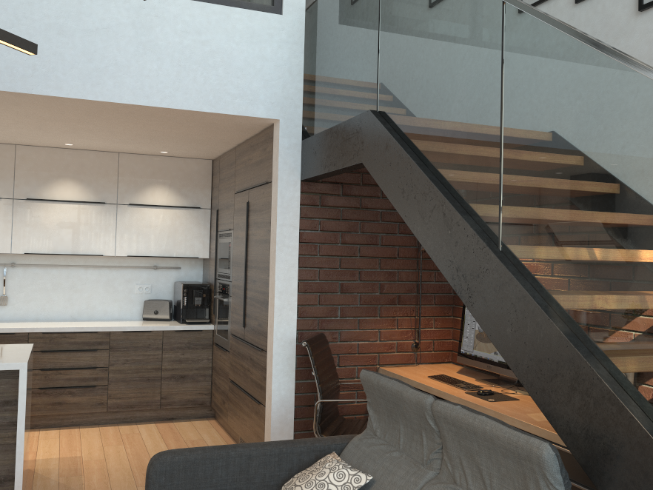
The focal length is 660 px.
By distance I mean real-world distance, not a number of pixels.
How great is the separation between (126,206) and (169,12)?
235cm

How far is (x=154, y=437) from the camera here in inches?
210

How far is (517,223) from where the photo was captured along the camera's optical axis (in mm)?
2343

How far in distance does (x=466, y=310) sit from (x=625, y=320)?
2.50m

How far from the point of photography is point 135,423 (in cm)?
575

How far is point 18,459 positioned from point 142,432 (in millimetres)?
1769

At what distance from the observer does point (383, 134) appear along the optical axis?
3.25 metres

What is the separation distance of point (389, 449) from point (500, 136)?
1.38 meters

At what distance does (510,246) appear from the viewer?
2.38 meters

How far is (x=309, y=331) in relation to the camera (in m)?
4.39

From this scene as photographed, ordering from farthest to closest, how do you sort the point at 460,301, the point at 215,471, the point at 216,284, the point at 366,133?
the point at 216,284, the point at 460,301, the point at 366,133, the point at 215,471

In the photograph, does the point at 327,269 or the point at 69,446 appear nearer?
the point at 327,269

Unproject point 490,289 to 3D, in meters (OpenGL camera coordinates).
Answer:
(0.60, -0.16, -2.41)

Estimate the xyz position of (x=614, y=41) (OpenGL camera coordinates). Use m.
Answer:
(1.51, 1.07, -3.46)

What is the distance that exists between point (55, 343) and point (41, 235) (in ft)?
3.16

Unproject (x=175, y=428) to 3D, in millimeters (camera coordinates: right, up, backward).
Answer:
(-1290, -1565, -5597)

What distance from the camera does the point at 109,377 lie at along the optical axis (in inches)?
222

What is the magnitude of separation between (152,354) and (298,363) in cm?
196

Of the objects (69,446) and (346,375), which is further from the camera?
(69,446)

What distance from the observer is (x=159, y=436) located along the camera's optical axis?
5.36 meters

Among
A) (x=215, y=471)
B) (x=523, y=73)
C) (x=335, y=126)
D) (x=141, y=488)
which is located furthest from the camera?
(x=141, y=488)

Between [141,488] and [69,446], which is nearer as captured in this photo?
[141,488]

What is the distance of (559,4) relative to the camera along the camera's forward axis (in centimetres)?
385
